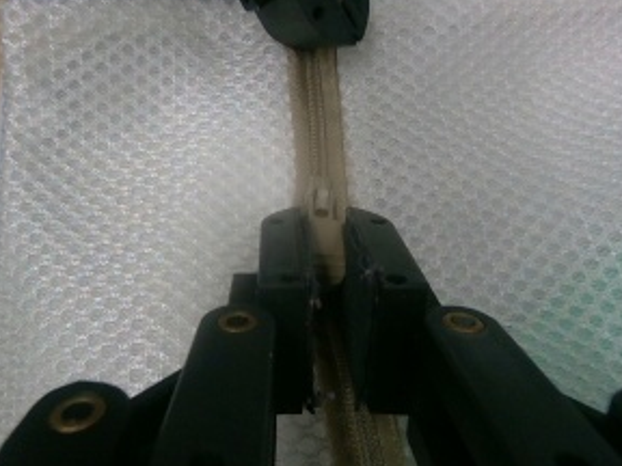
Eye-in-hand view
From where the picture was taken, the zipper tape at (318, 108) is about 12 cm away.
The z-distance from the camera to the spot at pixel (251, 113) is 12 cm.
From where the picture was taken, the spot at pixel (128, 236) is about 11 cm away.
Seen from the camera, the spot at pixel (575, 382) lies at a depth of 10 cm.
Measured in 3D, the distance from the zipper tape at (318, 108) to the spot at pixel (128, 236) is 6 cm.
